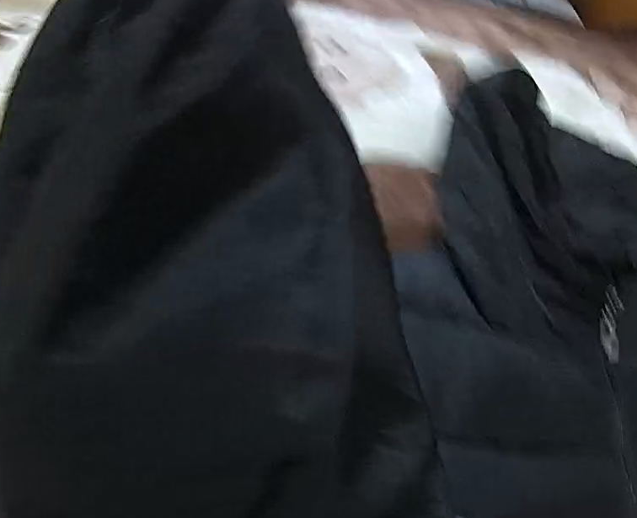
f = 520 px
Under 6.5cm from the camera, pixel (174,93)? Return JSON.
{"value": false}
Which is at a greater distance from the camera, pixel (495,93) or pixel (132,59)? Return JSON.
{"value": "pixel (495,93)"}
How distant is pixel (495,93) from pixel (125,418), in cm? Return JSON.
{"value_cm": 35.9}
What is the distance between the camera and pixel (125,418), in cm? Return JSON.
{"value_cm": 7.7}
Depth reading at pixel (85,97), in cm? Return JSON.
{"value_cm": 9.3}
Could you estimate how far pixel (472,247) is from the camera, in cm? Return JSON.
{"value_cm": 32.4}
